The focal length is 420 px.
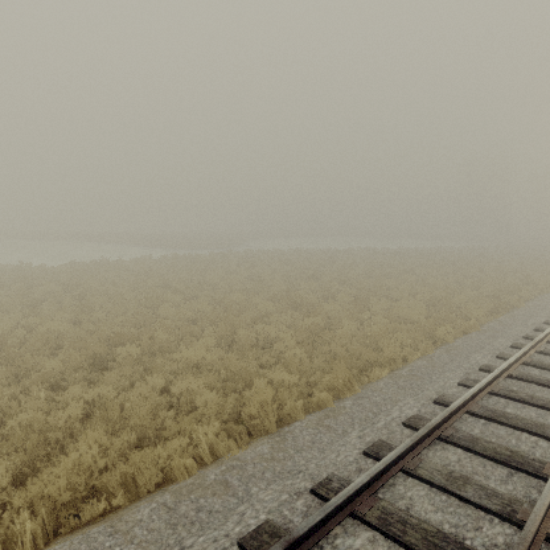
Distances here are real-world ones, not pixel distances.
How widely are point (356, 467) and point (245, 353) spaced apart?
543 cm

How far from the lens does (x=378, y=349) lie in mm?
11314

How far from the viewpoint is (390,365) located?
9867 mm

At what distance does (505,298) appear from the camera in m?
18.4

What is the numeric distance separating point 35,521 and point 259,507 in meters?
2.61

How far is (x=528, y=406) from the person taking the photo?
7157mm

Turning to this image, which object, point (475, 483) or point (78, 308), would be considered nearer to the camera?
point (475, 483)

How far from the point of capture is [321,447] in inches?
243

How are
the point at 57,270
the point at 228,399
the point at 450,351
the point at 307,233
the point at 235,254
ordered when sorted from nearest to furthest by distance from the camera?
the point at 228,399 < the point at 450,351 < the point at 57,270 < the point at 235,254 < the point at 307,233

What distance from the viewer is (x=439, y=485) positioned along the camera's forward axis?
5009 millimetres

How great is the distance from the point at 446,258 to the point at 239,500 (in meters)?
31.9

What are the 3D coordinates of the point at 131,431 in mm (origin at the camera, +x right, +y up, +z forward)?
(-2326, -2535, 7117)

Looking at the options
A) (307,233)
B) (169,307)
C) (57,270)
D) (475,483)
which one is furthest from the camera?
(307,233)

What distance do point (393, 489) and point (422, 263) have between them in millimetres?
26338

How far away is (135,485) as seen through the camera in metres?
5.76

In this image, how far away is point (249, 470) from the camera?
222 inches

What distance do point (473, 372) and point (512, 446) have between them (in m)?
2.86

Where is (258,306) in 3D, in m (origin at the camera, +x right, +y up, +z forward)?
(-0.56, -1.07, 14.92)

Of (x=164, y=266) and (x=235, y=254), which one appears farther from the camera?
(x=235, y=254)

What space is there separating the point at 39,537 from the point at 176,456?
1.83m

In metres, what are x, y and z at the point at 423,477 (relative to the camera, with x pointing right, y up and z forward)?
(1.77, -2.40, 5.15)

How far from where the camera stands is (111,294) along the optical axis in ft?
58.4
